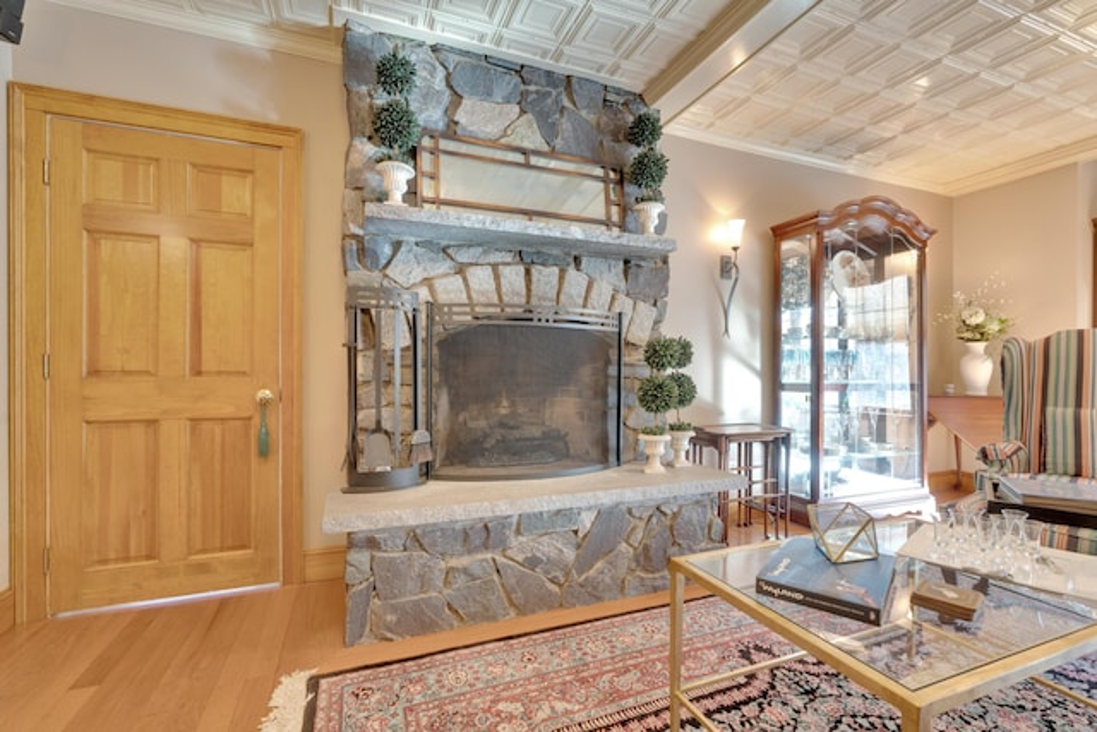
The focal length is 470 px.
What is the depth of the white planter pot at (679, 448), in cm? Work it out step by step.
Opposite edges: (681, 429), (682, 466)
Physical size ≈ 19.6 cm
Size in pixels = sqrt((682 - 681)^2 + (466 - 429)^2) = 37 px
Depth = focal length * physical size / size in pixels = 470 * 19.6 / 37 = 249.0 cm
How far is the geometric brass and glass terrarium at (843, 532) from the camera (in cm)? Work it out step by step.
Opposite edges: (811, 532), (876, 532)
Physical size ≈ 17.9 cm
Size in pixels = 876 - 811 = 65 px
Depth = focal length * physical size / size in pixels = 470 * 17.9 / 65 = 129.4 cm
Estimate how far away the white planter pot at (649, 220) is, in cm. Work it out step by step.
Opposite edges: (649, 200), (649, 236)
Physical size ≈ 18.9 cm
Size in pixels = 236 - 200 = 36 px
Depth = focal length * physical size / size in pixels = 470 * 18.9 / 36 = 246.8 cm
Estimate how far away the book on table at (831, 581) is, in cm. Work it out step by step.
Opposite edges: (765, 564), (890, 596)
Physical size ≈ 31.3 cm
Size in pixels = sqrt((890 - 765)^2 + (596 - 564)^2) = 129 px
Depth = focal length * physical size / size in pixels = 470 * 31.3 / 129 = 114.0 cm
